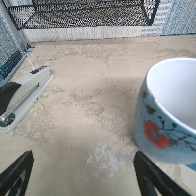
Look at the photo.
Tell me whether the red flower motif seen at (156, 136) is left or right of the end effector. Right for the red flower motif seen at (156, 136).
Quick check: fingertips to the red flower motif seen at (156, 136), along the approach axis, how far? About 0.7 cm along the axis.
